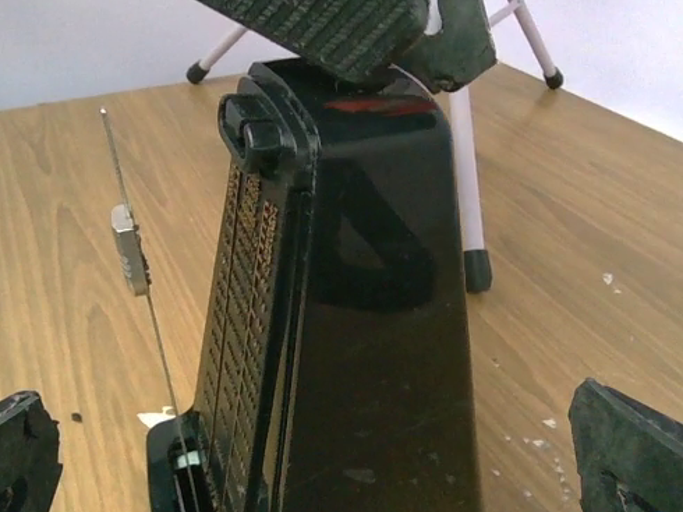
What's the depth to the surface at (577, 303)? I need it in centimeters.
35.5 centimeters
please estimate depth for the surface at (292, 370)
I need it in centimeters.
10.2 centimeters
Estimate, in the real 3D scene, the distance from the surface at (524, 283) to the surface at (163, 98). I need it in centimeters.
41.5 centimeters
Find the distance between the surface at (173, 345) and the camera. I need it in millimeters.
302 millimeters
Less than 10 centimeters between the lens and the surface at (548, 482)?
no
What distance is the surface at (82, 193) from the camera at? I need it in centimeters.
41.6 centimeters
